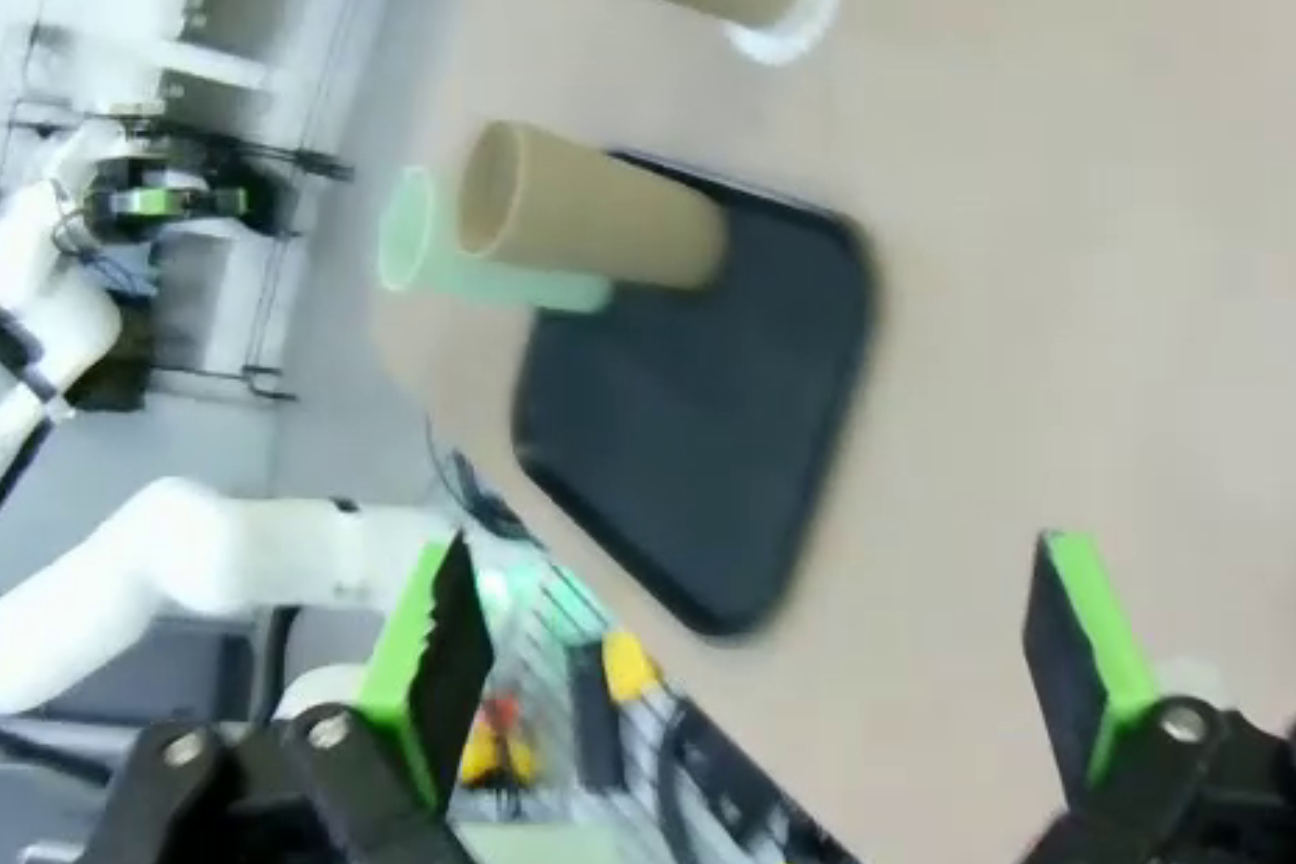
the tall tapered brown-taupe cup at 547,199 long side (millimeters)	169
the tall tapered brown-taupe cup at 547,199 grasp width (millimeters)	69
real distance the black tray at 678,413 to the mint green cup at 416,252 (millimeters)	218
farther of the mint green cup at 416,252 and the tall tapered brown-taupe cup at 547,199	mint green cup
